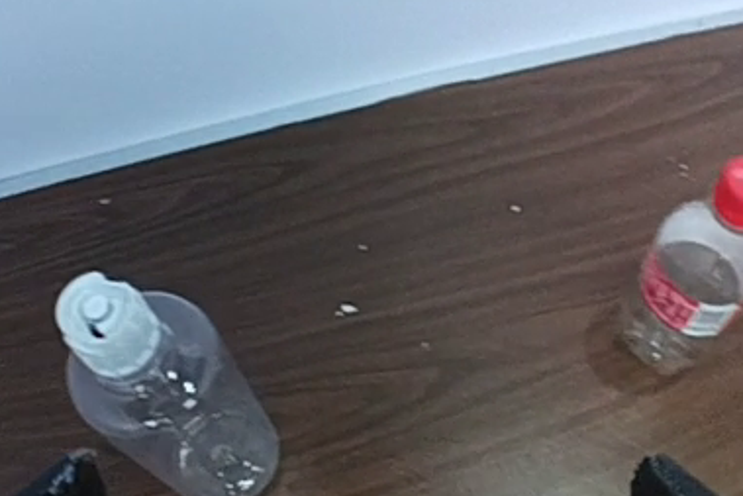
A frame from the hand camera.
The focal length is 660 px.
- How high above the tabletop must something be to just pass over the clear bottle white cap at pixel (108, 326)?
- It reaches 7.2 in.
